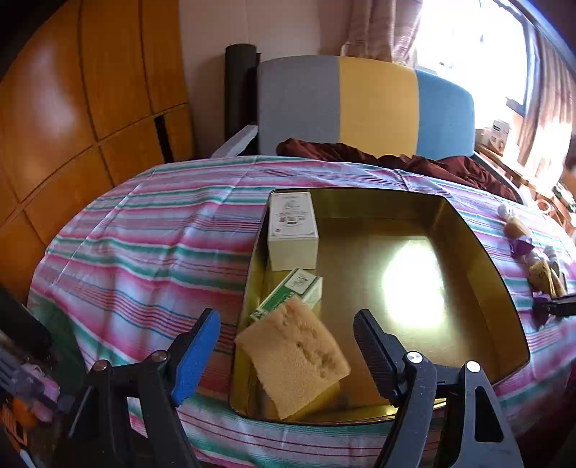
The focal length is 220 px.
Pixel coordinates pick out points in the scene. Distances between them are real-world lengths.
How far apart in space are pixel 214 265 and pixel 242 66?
1083 mm

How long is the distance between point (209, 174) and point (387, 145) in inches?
31.63

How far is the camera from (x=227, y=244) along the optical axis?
0.992 feet

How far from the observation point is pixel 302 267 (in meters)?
0.25

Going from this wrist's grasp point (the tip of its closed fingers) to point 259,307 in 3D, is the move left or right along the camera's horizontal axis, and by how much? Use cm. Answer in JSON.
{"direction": "left", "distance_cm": 2.3}

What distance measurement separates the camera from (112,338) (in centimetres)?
18.4

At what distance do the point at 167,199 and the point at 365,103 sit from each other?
88.0cm

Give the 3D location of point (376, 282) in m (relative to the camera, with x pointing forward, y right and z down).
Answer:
(0.238, 0.103, 0.034)

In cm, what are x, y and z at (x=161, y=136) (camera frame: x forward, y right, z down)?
(88.2, -63.5, -58.9)

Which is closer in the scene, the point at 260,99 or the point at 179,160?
the point at 260,99

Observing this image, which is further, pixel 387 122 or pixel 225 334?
pixel 387 122

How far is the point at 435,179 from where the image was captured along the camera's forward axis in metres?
0.43

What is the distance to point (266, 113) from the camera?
0.86 metres

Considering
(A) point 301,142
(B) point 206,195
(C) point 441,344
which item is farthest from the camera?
(A) point 301,142

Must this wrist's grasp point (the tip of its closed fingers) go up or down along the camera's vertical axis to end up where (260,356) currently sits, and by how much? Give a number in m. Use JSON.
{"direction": "down", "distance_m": 0.035}

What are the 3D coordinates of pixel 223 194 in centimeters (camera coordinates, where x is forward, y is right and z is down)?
(39.8, -12.0, -10.9)

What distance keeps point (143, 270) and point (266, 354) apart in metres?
0.24

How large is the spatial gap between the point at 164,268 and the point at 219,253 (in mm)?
81

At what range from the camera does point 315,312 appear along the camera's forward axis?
0.22 m

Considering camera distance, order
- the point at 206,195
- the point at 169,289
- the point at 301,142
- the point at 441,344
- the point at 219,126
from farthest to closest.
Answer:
1. the point at 219,126
2. the point at 301,142
3. the point at 206,195
4. the point at 169,289
5. the point at 441,344

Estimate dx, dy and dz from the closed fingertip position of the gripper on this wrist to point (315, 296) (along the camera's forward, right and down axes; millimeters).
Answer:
(79, 28, 8)

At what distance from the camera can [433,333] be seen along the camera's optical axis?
7.20 inches

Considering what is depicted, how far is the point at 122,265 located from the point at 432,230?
1.595 feet

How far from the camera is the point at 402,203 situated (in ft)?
0.97

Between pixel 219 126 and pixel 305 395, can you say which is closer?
pixel 305 395

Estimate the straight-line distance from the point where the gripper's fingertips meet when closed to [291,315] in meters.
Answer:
0.02

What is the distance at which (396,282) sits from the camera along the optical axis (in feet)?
0.77
